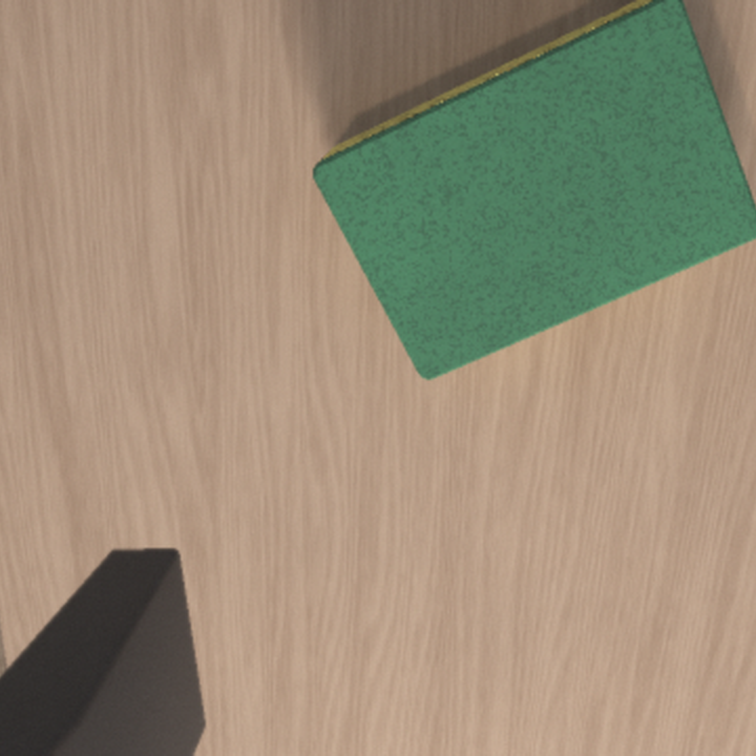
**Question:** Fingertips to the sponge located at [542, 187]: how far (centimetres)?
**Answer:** 17.8 centimeters

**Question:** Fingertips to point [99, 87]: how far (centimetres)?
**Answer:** 24.9 centimeters

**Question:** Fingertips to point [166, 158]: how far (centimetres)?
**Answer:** 23.9 centimeters

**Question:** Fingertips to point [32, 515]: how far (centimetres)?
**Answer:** 29.7 centimeters

